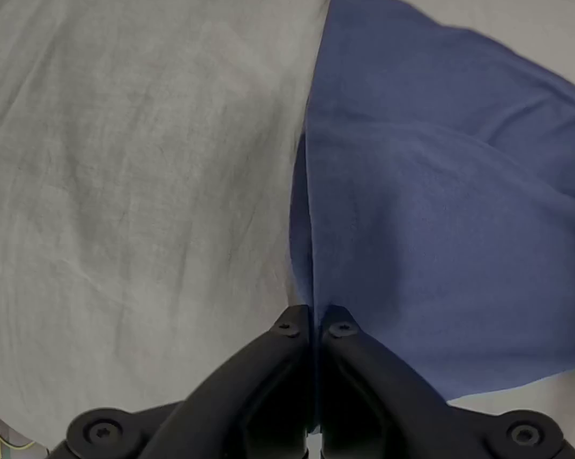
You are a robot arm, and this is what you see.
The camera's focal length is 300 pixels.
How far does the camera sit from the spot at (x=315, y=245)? around 0.182m
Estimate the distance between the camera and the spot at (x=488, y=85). around 0.213m
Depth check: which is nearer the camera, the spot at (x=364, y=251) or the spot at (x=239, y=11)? the spot at (x=364, y=251)
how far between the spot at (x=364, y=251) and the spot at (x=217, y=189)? around 0.099m
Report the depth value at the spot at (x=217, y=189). around 0.190m
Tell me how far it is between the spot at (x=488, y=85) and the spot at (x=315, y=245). around 0.217m
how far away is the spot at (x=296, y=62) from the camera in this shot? around 0.210m
